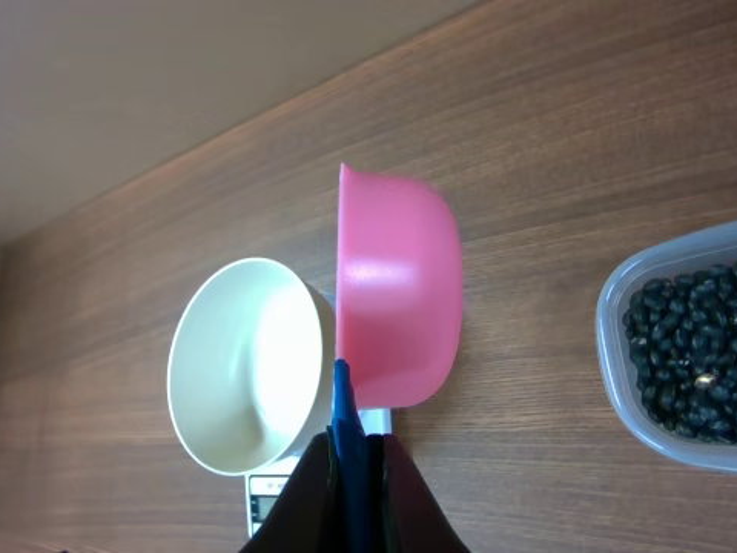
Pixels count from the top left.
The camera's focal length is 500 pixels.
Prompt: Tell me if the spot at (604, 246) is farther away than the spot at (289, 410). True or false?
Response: false

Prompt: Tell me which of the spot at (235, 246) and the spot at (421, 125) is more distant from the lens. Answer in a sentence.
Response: Between the spot at (421, 125) and the spot at (235, 246), the one that lies farther from the camera is the spot at (235, 246).

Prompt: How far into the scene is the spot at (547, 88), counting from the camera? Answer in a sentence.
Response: The spot at (547, 88) lies at roughly 41.3 cm from the camera.

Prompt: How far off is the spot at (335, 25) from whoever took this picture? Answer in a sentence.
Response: The spot at (335, 25) has a depth from the camera of 48.9 cm.

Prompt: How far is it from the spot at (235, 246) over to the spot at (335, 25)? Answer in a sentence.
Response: Taking depth into account, the spot at (235, 246) and the spot at (335, 25) are 26.0 cm apart.

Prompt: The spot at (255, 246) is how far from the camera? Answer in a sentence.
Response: In this image, the depth of the spot at (255, 246) is roughly 55.7 cm.

